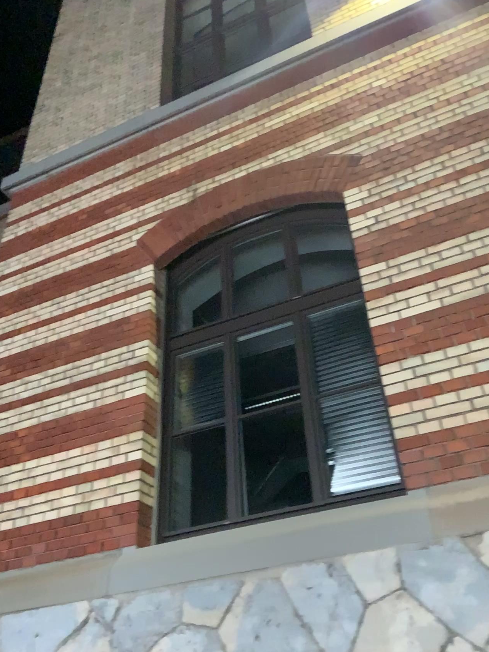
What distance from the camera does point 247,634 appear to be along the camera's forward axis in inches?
122

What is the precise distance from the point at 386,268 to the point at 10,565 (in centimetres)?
320

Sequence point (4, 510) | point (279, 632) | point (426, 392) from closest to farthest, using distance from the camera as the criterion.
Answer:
point (279, 632) → point (426, 392) → point (4, 510)

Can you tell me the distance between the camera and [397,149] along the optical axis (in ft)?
15.3

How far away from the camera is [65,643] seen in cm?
349

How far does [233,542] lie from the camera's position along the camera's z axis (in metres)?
3.37

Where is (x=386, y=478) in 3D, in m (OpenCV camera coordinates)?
(0.83, 0.90, 3.60)

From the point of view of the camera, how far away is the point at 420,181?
14.3 ft

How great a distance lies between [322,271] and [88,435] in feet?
6.93

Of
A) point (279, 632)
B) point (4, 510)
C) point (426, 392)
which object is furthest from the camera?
point (4, 510)

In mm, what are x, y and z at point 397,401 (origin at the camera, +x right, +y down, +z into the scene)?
(885, 434, 3538)

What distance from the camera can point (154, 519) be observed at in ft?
15.0

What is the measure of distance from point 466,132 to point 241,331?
2.19 meters

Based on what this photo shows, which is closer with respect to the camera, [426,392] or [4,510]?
[426,392]

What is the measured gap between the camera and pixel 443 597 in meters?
2.80

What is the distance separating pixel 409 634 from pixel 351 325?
209 cm

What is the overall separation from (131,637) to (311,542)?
1.13 meters

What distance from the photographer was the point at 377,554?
302 centimetres

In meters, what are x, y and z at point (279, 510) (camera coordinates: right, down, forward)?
(0.22, 1.15, 3.82)

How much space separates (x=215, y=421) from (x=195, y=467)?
0.41 meters

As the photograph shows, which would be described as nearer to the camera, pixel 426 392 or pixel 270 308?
pixel 426 392

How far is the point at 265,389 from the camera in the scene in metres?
4.33

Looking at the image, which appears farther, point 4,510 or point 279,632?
point 4,510
